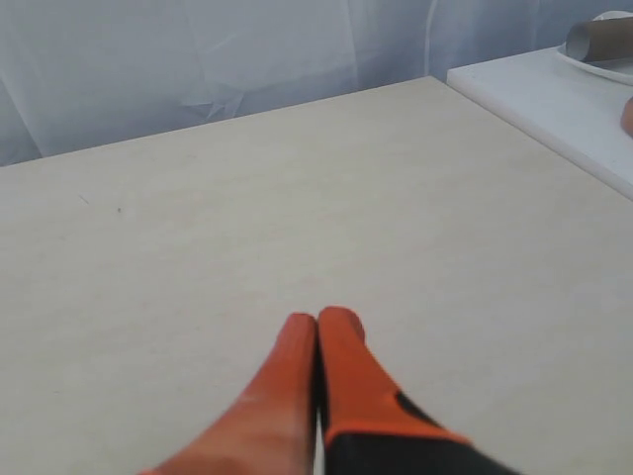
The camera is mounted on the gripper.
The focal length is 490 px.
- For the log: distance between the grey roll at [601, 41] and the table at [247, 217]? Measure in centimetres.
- 48.7cm
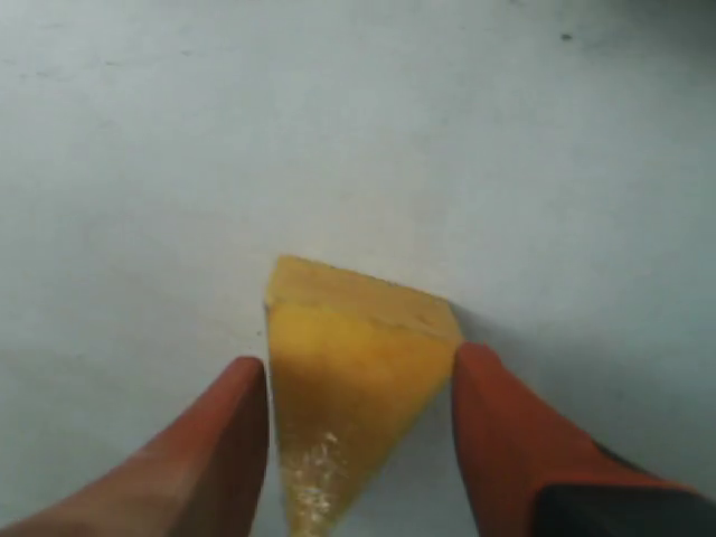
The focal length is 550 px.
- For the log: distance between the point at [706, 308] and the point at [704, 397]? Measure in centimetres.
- 2.8cm
